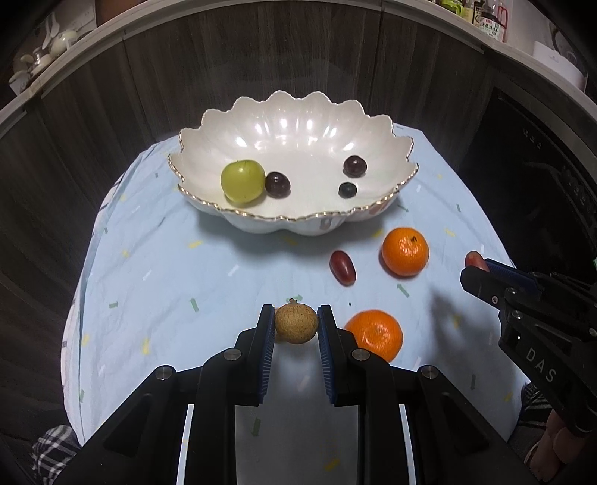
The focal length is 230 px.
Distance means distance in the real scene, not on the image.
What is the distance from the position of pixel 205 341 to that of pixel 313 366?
0.090m

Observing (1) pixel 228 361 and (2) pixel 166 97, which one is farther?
(2) pixel 166 97

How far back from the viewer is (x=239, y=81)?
0.408 metres

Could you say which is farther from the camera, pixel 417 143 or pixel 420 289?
pixel 417 143

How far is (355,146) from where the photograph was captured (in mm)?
298

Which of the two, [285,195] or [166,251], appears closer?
[166,251]

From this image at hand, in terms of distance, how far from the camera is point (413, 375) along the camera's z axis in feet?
0.214

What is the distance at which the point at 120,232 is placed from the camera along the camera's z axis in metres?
0.229

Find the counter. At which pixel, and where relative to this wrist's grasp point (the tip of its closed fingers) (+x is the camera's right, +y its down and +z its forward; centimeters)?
(156, 283), offset (-13.7, -0.6, 6.6)

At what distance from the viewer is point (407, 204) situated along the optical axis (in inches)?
10.09

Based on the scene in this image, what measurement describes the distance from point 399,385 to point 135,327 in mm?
215

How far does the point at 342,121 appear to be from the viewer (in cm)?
30.1

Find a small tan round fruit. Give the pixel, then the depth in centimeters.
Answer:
(296, 323), 10.4 centimeters

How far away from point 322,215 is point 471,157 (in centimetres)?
76.3

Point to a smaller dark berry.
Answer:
(348,189)

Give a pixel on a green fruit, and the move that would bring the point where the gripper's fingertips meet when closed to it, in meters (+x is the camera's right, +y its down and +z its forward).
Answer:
(242, 181), offset (-0.052, -0.107, 0.086)

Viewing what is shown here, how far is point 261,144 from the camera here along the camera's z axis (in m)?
0.312

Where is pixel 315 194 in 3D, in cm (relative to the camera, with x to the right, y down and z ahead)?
(2.3, -6.9, 25.7)

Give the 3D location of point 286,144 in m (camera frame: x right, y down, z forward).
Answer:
(-0.014, -0.163, 0.316)

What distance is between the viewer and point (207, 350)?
16.5 cm
